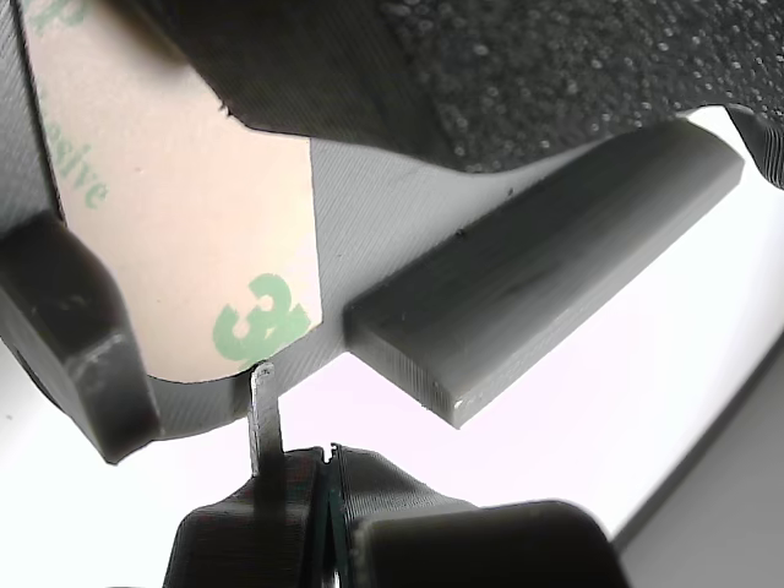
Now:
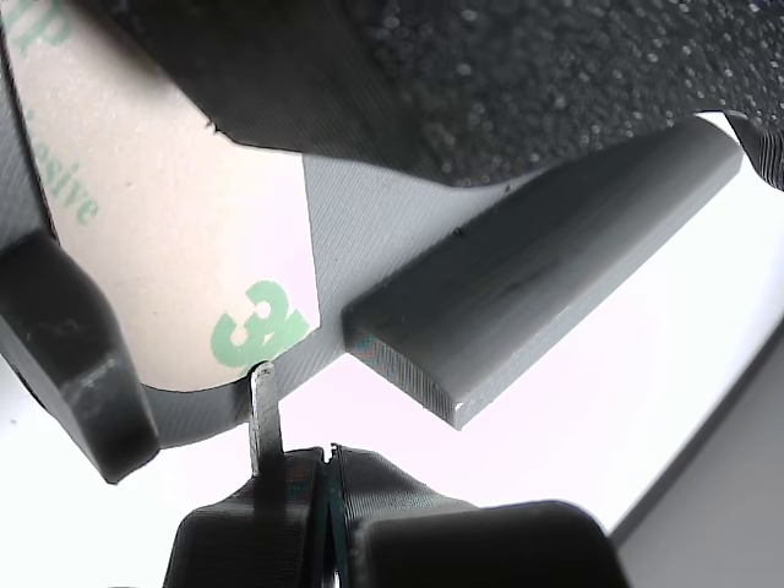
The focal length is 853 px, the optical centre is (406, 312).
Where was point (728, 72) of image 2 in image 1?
[736, 65]
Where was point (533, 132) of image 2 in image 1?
[544, 119]
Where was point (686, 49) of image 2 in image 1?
[696, 39]
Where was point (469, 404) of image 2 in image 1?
[469, 403]
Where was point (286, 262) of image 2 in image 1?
[290, 255]
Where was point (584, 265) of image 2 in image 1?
[585, 269]
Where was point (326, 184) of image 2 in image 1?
[333, 177]
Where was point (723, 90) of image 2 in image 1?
[730, 82]
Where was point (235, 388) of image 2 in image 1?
[235, 383]
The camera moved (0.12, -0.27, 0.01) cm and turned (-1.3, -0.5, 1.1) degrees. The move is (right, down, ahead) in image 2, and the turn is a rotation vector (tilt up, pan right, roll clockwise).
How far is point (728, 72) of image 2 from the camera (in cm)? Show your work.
In image 1: (736, 65)
Lens distortion: too large to triangulate
Depth by eye ≈ 5.8 cm
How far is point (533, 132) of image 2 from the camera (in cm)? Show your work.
In image 1: (544, 119)
Lens distortion: too large to triangulate
Depth by eye ≈ 6.0 cm
